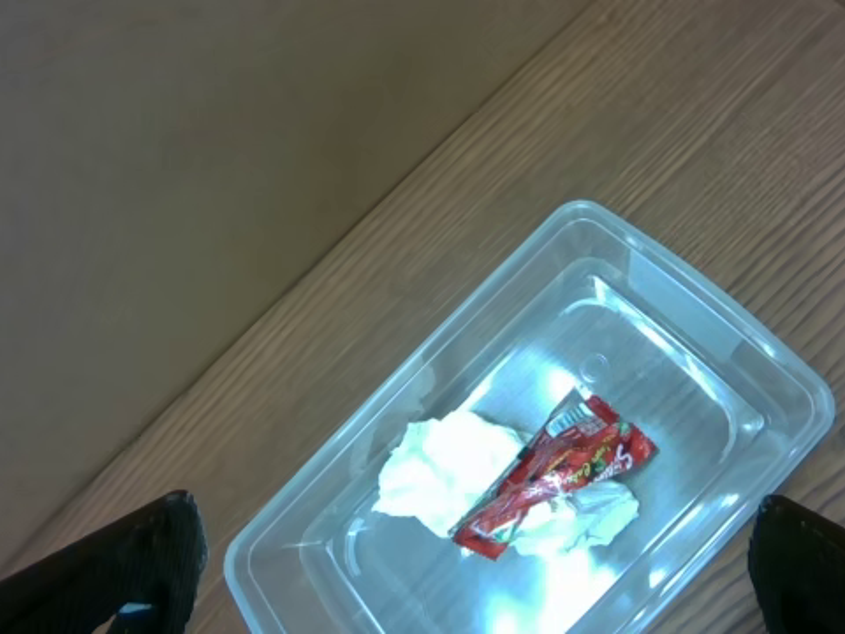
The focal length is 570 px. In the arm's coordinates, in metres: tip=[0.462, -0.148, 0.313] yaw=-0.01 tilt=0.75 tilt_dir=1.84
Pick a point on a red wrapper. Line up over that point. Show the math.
Red wrapper: pixel (587, 448)
Spot straight below the gripper: (591, 493)
Gap right in the image: about 0.000 m
Gap up in the image: about 0.028 m
Image right, in the arm's axes = (cos(yaw), sin(yaw)) = (cos(-0.01), sin(-0.01)) = (1.000, -0.010)
Image up, in the arm's axes = (-sin(yaw), cos(yaw)) = (0.010, 1.000)
Move = gap right * image right + gap up * image up = 0.000 * (1.000, -0.010) + 0.028 * (0.010, 1.000) = (0.000, 0.028) m
Target = tip + move = (0.462, -0.148) + (0.000, 0.028) = (0.462, -0.120) m
Distance to move = sqrt(0.000^2 + 0.028^2) = 0.028 m
Lined up before the move (within 0.02 m)? 0.028 >= 0.02, so no
